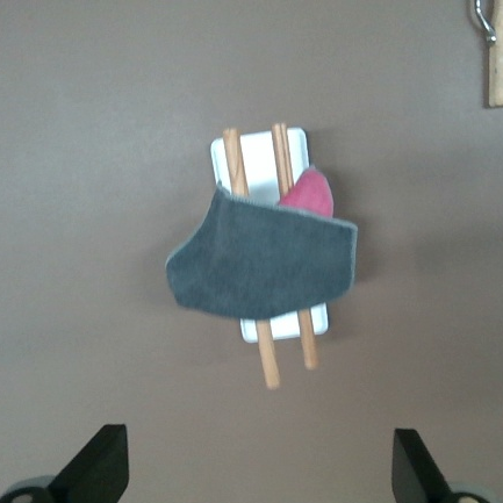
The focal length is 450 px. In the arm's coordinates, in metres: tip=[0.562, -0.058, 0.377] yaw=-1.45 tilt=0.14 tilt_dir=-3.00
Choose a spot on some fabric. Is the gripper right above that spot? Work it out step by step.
Fabric: pixel (258, 260)
Going straight down, the gripper lands at: (276, 288)
Offset right in the picture: about -0.015 m
Offset up in the picture: about 0.026 m
Picture right, in the arm's axes = (cos(yaw), sin(yaw)) = (cos(-1.45), sin(-1.45)) = (0.121, -0.993)
Picture up, in the arm's axes = (-sin(yaw), cos(yaw)) = (0.993, 0.121)
Move = offset right * picture right + offset up * picture up = -0.015 * (0.121, -0.993) + 0.026 * (0.993, 0.121) = (0.024, 0.018) m
New position = tip + move = (0.562, -0.058) + (0.024, 0.018) = (0.586, -0.040) m
Length of the move = sqrt(0.024^2 + 0.018^2) = 0.030 m
Lined up (within 0.02 m)? 0.030 >= 0.02, so no
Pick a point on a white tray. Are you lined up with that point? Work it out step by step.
White tray: pixel (258, 156)
Going straight down, the gripper lands at: (276, 288)
Offset right in the picture: about -0.020 m
Offset up in the picture: about 0.121 m
Picture right, in the arm's axes = (cos(yaw), sin(yaw)) = (cos(-1.45), sin(-1.45)) = (0.121, -0.993)
Picture up, in the arm's axes = (-sin(yaw), cos(yaw)) = (0.993, 0.121)
Move = offset right * picture right + offset up * picture up = -0.020 * (0.121, -0.993) + 0.121 * (0.993, 0.121) = (0.118, 0.035) m
New position = tip + move = (0.562, -0.058) + (0.118, 0.035) = (0.680, -0.023) m
Length of the move = sqrt(0.118^2 + 0.035^2) = 0.123 m
Lined up (within 0.02 m)? 0.123 >= 0.02, so no
